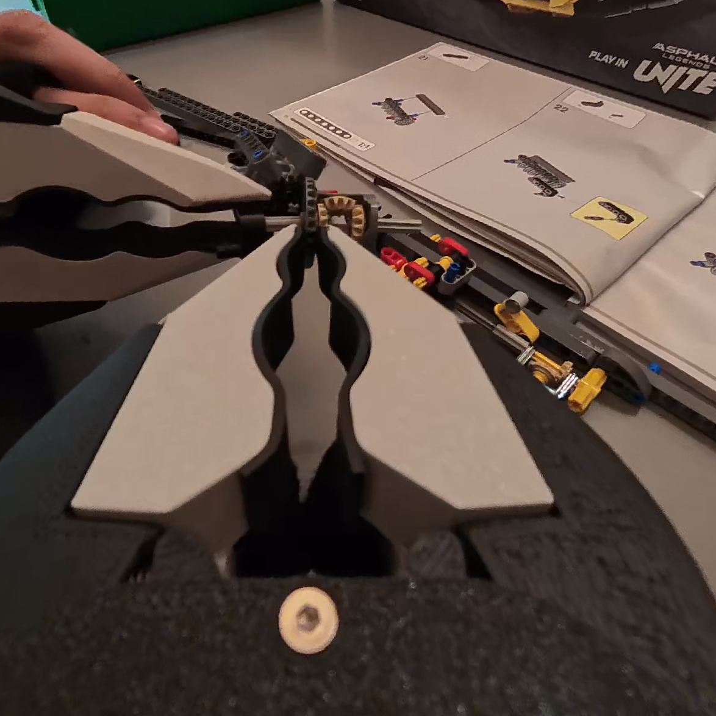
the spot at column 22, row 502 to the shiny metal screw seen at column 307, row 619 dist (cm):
4
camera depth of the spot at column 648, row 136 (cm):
33
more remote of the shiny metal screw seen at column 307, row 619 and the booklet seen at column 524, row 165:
booklet
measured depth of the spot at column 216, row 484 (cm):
7
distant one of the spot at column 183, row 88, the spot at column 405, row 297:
spot at column 183, row 88
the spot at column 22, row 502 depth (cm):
6
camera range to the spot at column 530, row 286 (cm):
26
